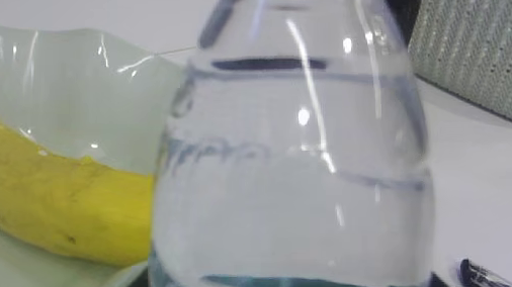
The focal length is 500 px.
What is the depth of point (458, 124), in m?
0.38
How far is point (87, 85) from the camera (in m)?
0.29
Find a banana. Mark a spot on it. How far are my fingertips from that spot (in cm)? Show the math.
Where the fingertips would meet: pixel (286, 283), depth ≈ 12.0 cm
Banana: pixel (80, 208), depth ≈ 19.3 cm
Forward = object depth - fingertip depth = 19.3 - 12.0 = 7.3 cm
Right of the fingertips ≈ -7.8 cm
Down from the fingertips ≈ -1.0 cm
Distance = sqrt(forward^2 + right^2 + down^2) = sqrt(7.3^2 + (-7.8)^2 + (-1.0)^2) = 10.7 cm
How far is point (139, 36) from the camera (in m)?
0.43
